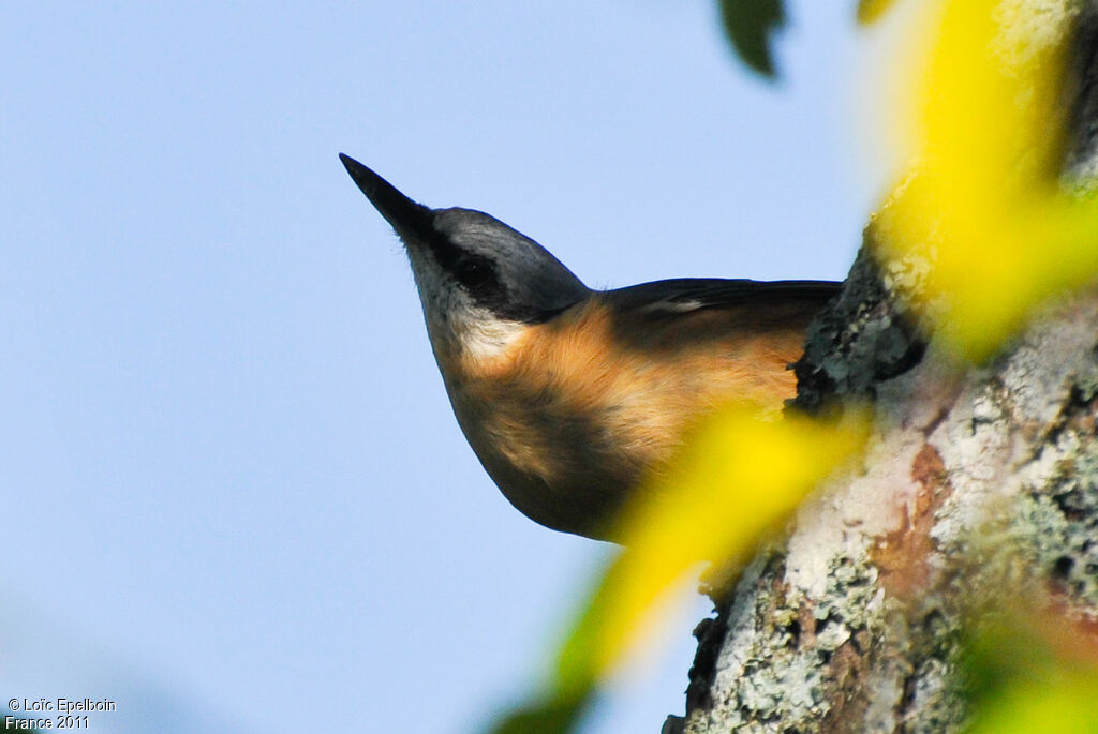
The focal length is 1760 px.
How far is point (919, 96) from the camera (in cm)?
21.1
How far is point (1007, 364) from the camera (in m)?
0.213
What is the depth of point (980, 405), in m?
0.215
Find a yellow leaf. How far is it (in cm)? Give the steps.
Pixel: (701, 523)
Opposite edges: (559, 669), (860, 416)
Size in pixels = sqrt((860 - 559)^2 + (669 - 416)^2) = 393 px
True size ≈ 5.0 cm
Depth = focal length * true size / size in pixels = 1760 * 5.0 / 393 = 22.4 cm
